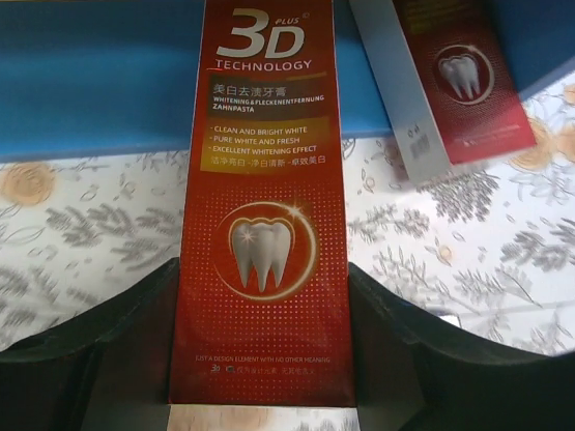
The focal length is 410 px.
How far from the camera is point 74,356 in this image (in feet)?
0.198

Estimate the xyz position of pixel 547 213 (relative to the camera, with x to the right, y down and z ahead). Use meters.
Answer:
(0.172, -0.001, 0.276)

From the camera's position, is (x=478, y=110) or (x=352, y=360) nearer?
(x=352, y=360)

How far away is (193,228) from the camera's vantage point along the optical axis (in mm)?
130

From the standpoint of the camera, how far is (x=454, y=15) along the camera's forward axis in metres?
0.228

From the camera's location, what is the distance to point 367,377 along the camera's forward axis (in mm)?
104

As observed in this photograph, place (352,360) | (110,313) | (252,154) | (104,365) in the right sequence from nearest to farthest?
1. (104,365)
2. (110,313)
3. (352,360)
4. (252,154)

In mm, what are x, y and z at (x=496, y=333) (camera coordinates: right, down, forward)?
(129, 73, 254)

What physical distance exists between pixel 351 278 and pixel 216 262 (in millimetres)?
42

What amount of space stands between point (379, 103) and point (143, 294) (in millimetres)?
199

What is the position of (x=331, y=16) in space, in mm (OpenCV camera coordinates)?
(18, -82, 169)

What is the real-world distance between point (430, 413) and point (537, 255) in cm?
24.8

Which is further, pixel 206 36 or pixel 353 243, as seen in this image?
pixel 353 243

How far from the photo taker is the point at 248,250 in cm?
12.8

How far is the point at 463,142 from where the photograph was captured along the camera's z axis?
0.214 metres

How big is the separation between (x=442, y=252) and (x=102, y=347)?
0.750 feet

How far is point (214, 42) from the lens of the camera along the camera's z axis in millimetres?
162

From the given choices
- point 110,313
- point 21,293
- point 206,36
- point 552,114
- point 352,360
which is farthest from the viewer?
point 552,114

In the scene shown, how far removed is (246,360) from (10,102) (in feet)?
0.693

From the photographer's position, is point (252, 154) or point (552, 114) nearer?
point (252, 154)

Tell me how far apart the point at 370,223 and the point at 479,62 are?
106mm

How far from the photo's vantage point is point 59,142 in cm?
22.4

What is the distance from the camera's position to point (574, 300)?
267 mm
